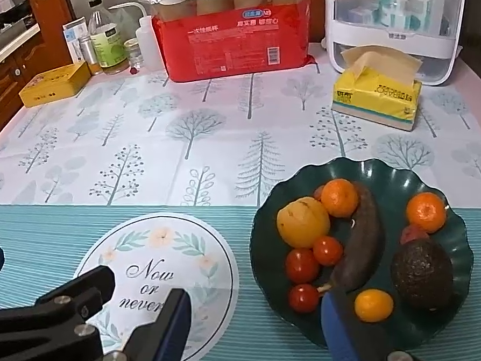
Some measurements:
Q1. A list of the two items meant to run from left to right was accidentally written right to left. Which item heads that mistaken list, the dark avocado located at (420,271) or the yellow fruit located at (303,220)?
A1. the dark avocado

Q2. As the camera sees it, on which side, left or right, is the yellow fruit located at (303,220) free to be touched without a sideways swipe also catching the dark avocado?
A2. left

